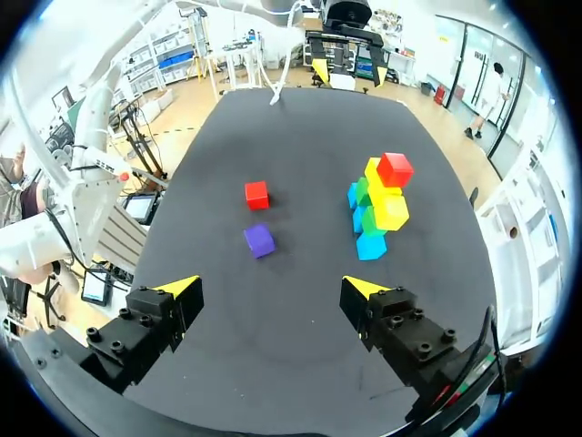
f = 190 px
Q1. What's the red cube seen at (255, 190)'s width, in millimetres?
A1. Looks like 31 millimetres.

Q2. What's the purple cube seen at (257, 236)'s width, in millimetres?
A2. Looks like 29 millimetres.

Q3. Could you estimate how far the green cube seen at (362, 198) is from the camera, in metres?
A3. 0.241 metres, roughly.

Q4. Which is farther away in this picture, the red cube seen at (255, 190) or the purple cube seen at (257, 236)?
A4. It's the red cube.

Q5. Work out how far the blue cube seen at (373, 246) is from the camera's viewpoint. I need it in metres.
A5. Its depth is about 0.221 metres.

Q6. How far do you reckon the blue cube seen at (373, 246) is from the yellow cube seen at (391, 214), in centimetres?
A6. They're about 5.8 centimetres apart.

